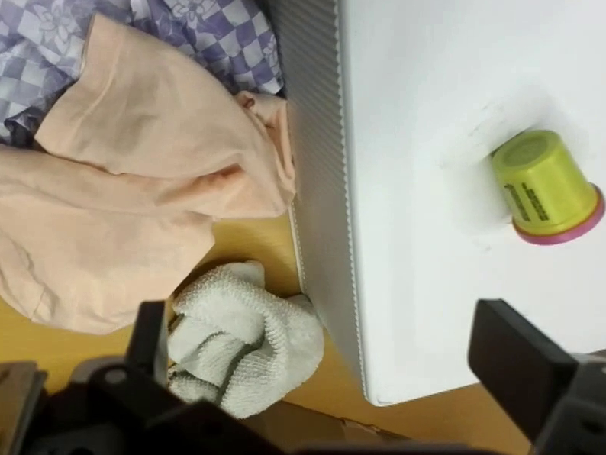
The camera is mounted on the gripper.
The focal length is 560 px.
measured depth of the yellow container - 31.3 centimetres
